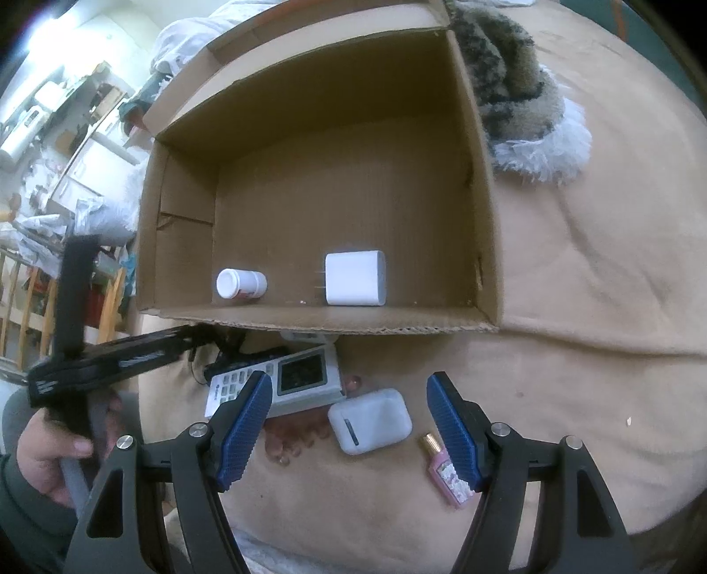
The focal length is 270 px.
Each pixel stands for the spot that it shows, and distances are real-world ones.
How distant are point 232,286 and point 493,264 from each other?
20.0cm

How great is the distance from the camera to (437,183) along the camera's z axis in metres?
0.199

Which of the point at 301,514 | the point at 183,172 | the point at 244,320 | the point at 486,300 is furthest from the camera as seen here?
the point at 183,172

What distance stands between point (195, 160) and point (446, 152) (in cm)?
26.7

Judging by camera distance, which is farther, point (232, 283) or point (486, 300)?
point (232, 283)

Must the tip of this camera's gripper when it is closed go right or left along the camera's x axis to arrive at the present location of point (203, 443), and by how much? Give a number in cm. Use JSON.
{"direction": "left", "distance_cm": 4.4}

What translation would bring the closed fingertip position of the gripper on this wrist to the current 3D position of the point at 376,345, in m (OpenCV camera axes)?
(0.018, -0.006, 0.077)

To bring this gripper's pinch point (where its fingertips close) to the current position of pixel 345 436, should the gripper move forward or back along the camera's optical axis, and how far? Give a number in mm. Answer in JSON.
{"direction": "forward", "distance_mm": 45}

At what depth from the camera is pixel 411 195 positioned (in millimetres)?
208

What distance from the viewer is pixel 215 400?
19.4 cm

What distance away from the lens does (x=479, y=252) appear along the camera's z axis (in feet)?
0.502

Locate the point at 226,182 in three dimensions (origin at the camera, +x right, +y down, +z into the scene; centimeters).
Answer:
(-15.0, -14.7, 27.7)

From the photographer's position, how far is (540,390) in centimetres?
15.4

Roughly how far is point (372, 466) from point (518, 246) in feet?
0.678

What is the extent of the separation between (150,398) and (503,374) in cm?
40.9

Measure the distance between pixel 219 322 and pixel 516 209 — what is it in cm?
24.7

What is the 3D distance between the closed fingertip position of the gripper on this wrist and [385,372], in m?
0.074

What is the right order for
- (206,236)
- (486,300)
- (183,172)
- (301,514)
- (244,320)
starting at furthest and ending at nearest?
1. (206,236)
2. (183,172)
3. (301,514)
4. (244,320)
5. (486,300)

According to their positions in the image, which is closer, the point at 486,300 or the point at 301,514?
the point at 486,300

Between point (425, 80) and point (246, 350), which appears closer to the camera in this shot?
point (425, 80)

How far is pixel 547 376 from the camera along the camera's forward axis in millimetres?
154

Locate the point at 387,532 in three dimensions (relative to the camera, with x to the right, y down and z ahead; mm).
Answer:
(28, 177, 157)

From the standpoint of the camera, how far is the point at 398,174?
210mm

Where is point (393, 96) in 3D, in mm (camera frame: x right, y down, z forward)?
(34, -172, 173)

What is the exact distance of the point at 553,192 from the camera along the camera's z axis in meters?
0.182

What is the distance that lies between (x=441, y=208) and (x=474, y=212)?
2.07 inches

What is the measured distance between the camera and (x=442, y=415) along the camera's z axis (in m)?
0.090
